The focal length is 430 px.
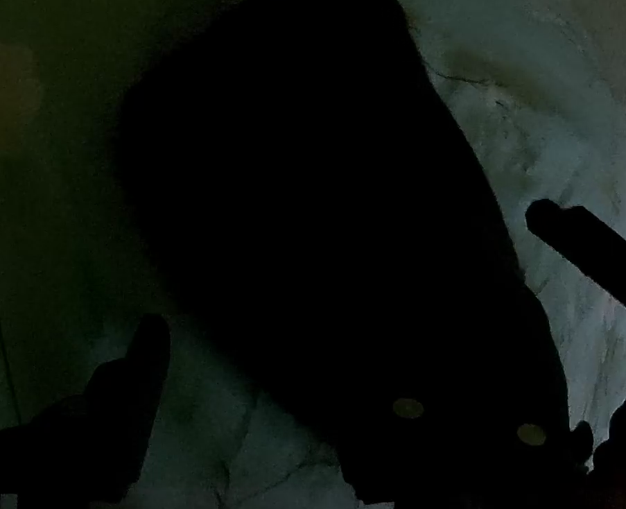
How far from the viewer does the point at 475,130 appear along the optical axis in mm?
295

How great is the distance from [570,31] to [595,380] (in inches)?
16.00

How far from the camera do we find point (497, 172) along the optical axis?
1.007ft

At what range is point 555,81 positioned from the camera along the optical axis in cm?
38.8

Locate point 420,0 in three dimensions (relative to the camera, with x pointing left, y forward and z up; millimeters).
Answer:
(-87, 273, 184)

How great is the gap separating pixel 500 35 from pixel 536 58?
0.066m

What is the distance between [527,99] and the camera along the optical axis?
13.88 inches

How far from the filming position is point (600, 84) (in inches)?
16.11

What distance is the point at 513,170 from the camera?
324mm

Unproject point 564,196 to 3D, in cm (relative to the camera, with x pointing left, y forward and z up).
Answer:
(-27.2, 39.8, 5.3)

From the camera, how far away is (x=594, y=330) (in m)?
0.427

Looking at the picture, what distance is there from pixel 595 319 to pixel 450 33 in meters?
0.367

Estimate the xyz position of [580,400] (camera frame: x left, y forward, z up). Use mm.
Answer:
(-316, 407, -173)

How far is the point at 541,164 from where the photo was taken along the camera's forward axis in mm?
364

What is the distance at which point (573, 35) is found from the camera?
38.7 cm
